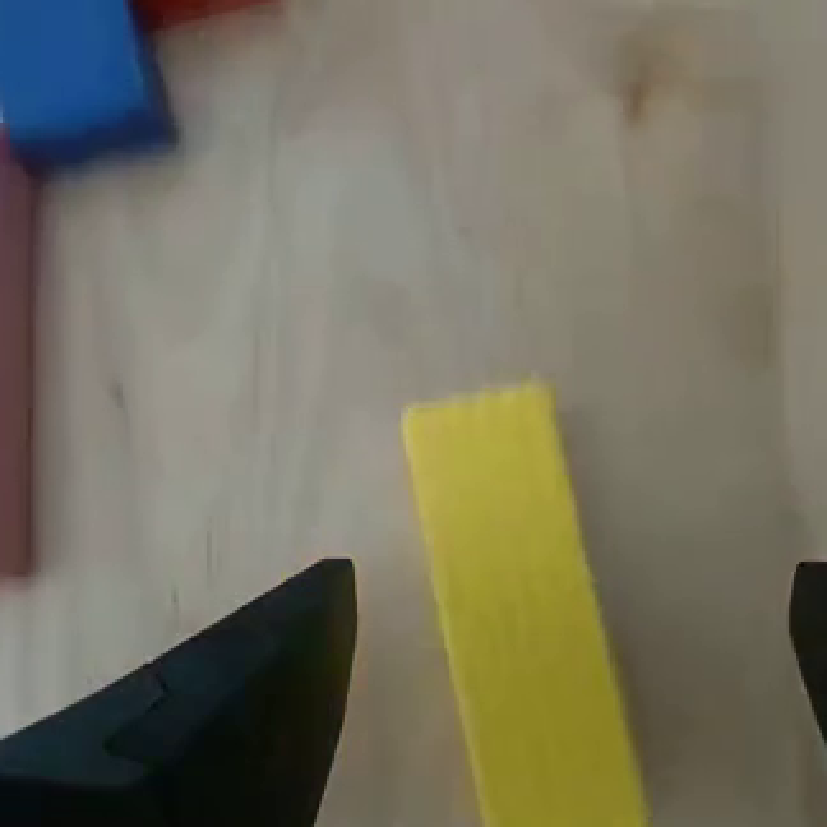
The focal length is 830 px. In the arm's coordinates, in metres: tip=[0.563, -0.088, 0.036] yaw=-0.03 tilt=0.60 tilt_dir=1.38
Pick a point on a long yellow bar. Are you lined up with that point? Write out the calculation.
Long yellow bar: at (521, 626)
Going straight down, the gripper lands at: (552, 620)
Offset right in the image ≈ -0.004 m
Offset up in the image ≈ -0.001 m
Image right, in the arm's axes = (cos(yaw), sin(yaw)) = (cos(-0.03), sin(-0.03)) = (1.000, -0.030)
Image up, in the arm's axes = (-sin(yaw), cos(yaw)) = (0.030, 1.000)
Move = offset right × image right + offset up × image up = -0.004 × (1.000, -0.030) + (-0.001) × (0.030, 1.000) = (-0.004, -0.001) m
New position = tip + move = (0.563, -0.088) + (-0.004, -0.001) = (0.559, -0.089) m
Distance to move = √((-0.004)² + (-0.001)²) = 0.004 m
Lined up (within 0.02 m)? 0.004 < 0.02, so yes
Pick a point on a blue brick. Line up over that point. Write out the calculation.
Blue brick: at (72, 72)
Going straight down, the gripper lands at: (552, 620)
Offset right in the image ≈ -0.080 m
Offset up in the image ≈ 0.090 m
Image right, in the arm's axes = (cos(yaw), sin(yaw)) = (cos(-0.03), sin(-0.03)) = (1.000, -0.030)
Image up, in the arm's axes = (-sin(yaw), cos(yaw)) = (0.030, 1.000)
Move = offset right × image right + offset up × image up = -0.080 × (1.000, -0.030) + 0.090 × (0.030, 1.000) = (-0.077, 0.092) m
New position = tip + move = (0.563, -0.088) + (-0.077, 0.092) = (0.486, 0.004) m
Distance to move = √((-0.077)² + 0.092²) = 0.120 m
Lined up already (within 0.02 m)? 0.120 ≥ 0.02, so no
